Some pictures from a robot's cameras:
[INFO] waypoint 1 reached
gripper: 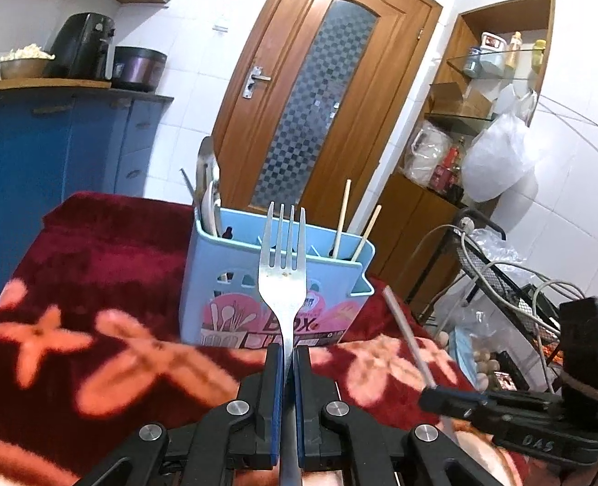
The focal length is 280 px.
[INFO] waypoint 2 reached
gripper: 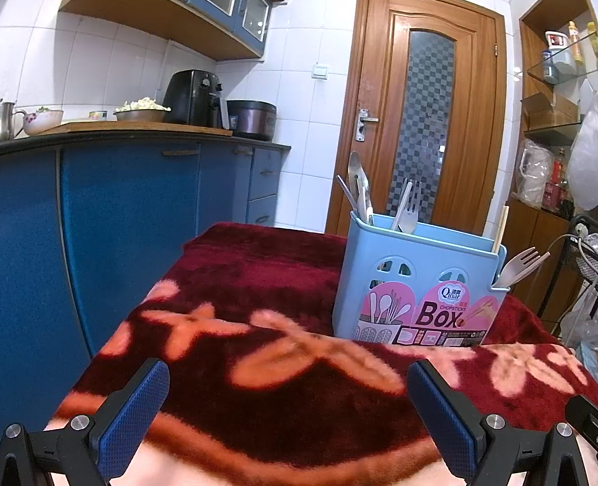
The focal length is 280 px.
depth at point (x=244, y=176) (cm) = 112.4
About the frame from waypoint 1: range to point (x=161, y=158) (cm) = 133.0
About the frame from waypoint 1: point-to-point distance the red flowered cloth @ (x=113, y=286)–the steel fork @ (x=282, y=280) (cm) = 22.2
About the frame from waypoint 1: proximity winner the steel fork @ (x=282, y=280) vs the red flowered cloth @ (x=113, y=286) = steel fork
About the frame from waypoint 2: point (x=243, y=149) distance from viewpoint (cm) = 105.6
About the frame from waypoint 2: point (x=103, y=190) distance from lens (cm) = 47.7
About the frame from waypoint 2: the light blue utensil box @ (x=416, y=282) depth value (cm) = 23.4
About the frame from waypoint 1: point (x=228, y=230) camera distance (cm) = 25.6
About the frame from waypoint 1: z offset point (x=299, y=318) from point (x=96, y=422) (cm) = 13.4
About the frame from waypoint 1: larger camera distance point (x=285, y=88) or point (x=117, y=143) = point (x=285, y=88)
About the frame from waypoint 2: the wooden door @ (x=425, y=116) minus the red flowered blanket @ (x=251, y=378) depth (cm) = 108.5
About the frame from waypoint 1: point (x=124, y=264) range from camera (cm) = 28.6
